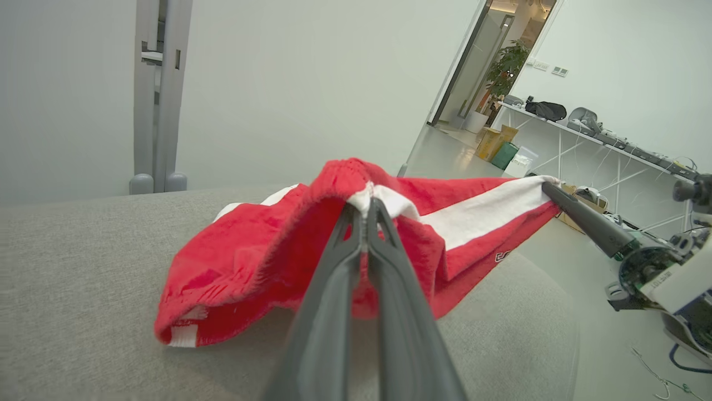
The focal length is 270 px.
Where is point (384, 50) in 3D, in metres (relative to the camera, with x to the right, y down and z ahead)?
(0.086, -0.437, 0.830)

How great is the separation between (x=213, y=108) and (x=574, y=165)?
3550 millimetres

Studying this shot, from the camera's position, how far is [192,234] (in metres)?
0.292

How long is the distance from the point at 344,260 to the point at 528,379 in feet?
1.165

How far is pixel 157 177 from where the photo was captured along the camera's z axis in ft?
1.937

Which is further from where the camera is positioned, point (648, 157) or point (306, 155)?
point (648, 157)

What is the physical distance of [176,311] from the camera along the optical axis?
178 millimetres

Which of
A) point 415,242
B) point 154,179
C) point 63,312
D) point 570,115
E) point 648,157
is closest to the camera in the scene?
point 415,242

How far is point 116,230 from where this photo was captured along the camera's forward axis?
0.263m

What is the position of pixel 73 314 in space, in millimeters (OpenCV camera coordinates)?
(-205, 88, 184)

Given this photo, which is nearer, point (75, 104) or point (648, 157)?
point (75, 104)

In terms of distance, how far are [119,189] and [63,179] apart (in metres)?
0.091

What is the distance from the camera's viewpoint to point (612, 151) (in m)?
2.647

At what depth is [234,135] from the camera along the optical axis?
65.7 cm

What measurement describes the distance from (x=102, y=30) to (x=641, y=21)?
154.87 inches

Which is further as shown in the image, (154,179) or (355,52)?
(355,52)

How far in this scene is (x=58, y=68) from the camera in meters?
0.394

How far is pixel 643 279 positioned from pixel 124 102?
0.738 m

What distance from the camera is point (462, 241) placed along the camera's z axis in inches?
8.82

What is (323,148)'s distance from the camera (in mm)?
881

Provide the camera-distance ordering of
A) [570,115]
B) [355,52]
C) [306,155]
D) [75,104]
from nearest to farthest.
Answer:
1. [75,104]
2. [355,52]
3. [306,155]
4. [570,115]

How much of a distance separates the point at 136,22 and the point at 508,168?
333.0 centimetres

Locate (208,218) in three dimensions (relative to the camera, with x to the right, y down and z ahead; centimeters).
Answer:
(-17.8, 3.2, 32.5)
